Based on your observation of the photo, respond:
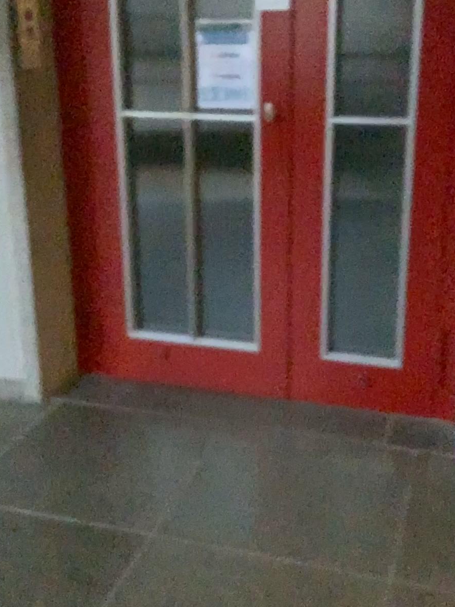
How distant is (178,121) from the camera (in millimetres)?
2968

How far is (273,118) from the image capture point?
9.29 ft

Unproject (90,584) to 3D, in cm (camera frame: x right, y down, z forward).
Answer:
(-35, 72, 218)

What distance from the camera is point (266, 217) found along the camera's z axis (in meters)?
2.94

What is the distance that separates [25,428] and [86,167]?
983 millimetres

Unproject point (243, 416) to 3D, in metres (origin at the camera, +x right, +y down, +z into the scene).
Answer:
(0.06, 0.41, 3.07)

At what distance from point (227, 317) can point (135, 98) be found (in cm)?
96

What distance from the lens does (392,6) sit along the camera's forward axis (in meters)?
2.60

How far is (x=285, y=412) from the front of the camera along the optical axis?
121 inches

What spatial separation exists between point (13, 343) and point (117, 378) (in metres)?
0.43

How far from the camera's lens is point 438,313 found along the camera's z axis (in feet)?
9.40

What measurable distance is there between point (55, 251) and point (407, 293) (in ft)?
4.36

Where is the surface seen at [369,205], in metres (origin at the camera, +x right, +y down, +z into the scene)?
(0.49, -0.34, 2.82)

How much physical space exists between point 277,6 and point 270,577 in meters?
1.78

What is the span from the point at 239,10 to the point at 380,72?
0.53 metres

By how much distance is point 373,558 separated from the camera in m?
2.27

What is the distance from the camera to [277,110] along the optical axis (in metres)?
2.82

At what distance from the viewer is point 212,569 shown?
223 cm
